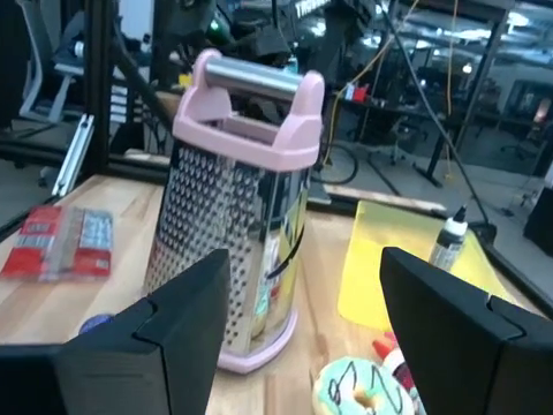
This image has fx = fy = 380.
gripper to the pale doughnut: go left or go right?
Right
